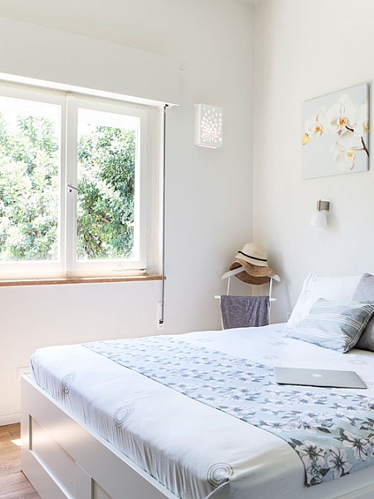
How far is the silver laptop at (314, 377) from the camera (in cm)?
195.5
